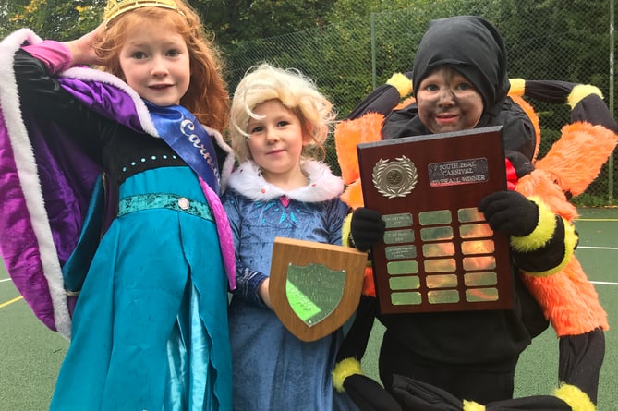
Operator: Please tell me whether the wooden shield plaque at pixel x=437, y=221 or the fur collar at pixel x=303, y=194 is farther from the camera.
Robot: The fur collar
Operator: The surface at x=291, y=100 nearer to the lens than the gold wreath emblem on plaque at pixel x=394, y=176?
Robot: Nope
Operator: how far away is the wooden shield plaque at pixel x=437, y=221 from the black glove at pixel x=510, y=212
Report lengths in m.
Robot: 0.12 meters
